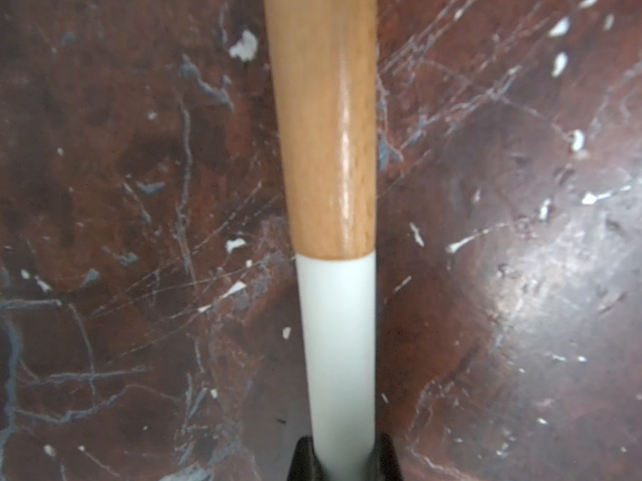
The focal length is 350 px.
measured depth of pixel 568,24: 6.5 centimetres
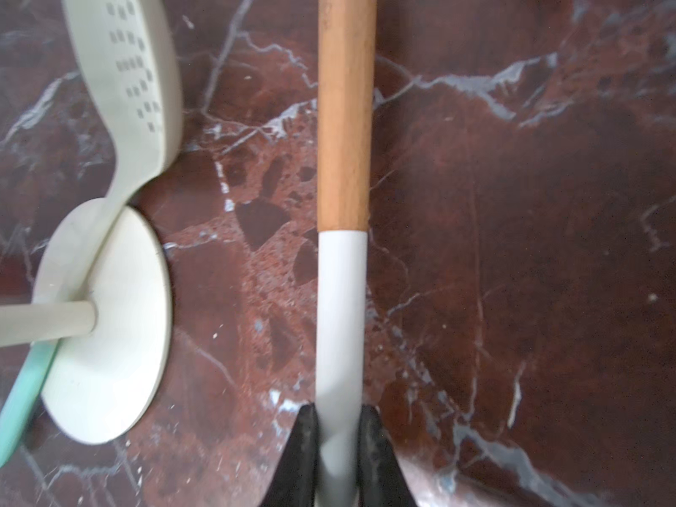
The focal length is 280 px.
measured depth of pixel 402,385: 10.7 centimetres
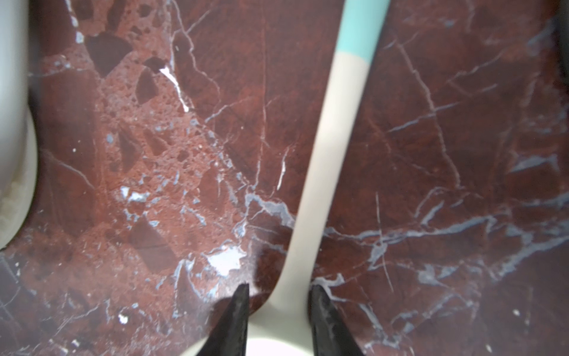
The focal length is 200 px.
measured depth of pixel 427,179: 8.8 centimetres
